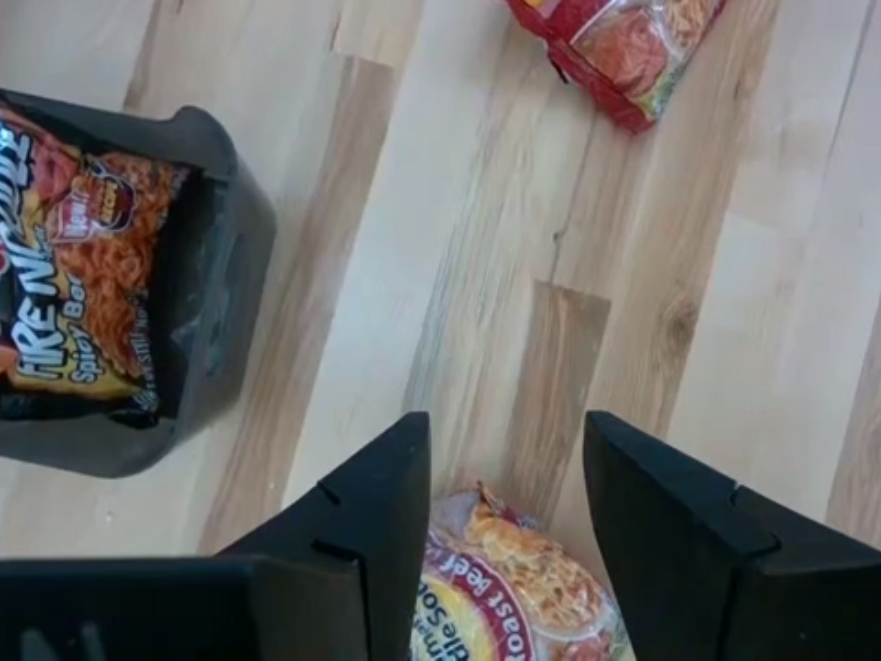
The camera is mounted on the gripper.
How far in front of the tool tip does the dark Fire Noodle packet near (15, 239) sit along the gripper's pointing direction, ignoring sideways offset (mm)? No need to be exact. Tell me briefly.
120 mm more.

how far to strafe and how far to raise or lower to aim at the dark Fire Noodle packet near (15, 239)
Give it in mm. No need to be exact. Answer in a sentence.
Jog 172 mm left and 15 mm up.

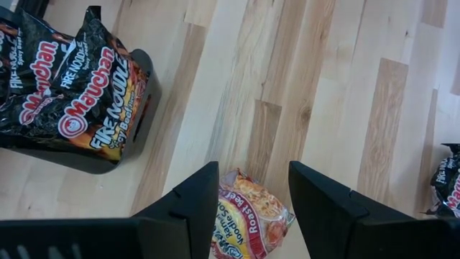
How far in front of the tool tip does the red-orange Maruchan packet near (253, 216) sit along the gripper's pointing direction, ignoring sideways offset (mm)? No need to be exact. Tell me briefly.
131 mm more.

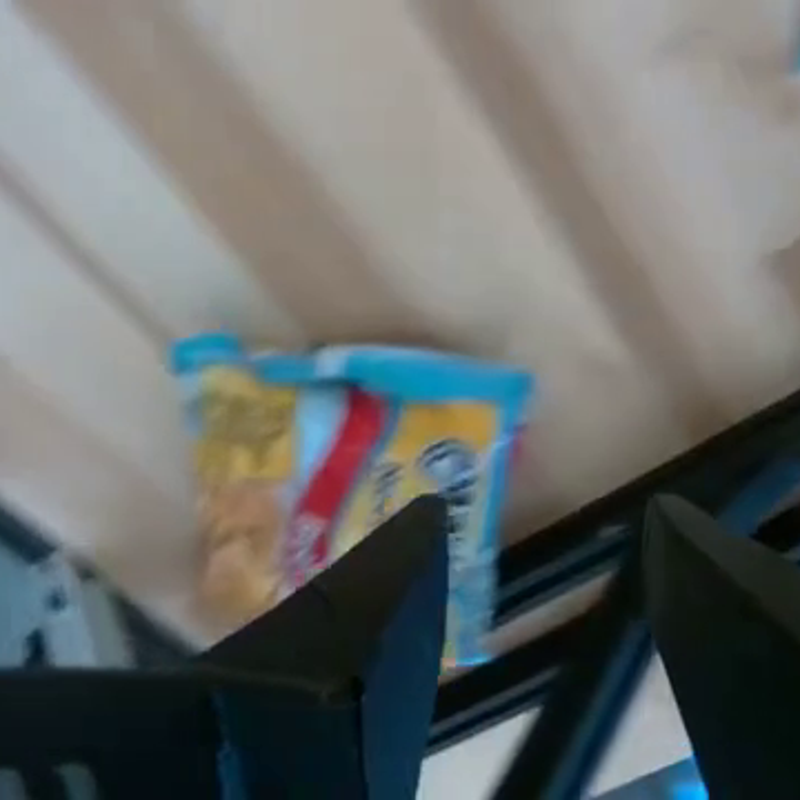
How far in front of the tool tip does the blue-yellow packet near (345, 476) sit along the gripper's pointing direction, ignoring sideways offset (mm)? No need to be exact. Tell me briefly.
121 mm more.

